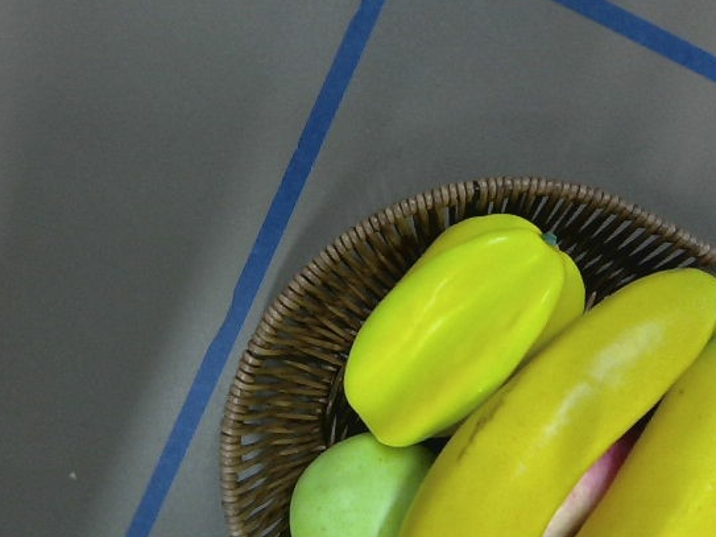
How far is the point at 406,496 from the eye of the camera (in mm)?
221

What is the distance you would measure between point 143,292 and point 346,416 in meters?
0.108

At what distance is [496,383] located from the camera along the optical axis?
20.4cm

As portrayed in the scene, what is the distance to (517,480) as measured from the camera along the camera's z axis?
0.186 m

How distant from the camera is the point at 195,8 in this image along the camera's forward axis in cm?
25.6

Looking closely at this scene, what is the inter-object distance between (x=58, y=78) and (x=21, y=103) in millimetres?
19

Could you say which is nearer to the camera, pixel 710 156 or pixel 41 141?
pixel 41 141

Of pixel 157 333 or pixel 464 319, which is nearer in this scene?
pixel 464 319

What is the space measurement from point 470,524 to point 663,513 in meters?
0.058

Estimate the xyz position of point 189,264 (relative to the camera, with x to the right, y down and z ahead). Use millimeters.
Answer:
(-76, -2, 273)

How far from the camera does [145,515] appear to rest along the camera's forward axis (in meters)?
0.291

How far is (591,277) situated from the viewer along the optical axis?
271 mm

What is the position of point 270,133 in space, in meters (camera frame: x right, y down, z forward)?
(-0.038, -0.059, 0.267)

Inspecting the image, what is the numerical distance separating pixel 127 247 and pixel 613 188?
8.78 inches

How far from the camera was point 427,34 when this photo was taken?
265 mm

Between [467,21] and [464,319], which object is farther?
[467,21]

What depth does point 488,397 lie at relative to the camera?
0.205 m

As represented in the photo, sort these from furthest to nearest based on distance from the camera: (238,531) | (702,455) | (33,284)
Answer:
(33,284) → (238,531) → (702,455)

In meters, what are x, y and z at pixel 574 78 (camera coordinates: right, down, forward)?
(0.096, -0.085, 0.273)

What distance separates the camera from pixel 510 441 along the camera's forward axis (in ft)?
0.620

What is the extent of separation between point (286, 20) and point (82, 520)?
25.2 centimetres

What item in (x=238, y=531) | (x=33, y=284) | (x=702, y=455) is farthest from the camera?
(x=33, y=284)

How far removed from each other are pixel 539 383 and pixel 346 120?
0.459 feet
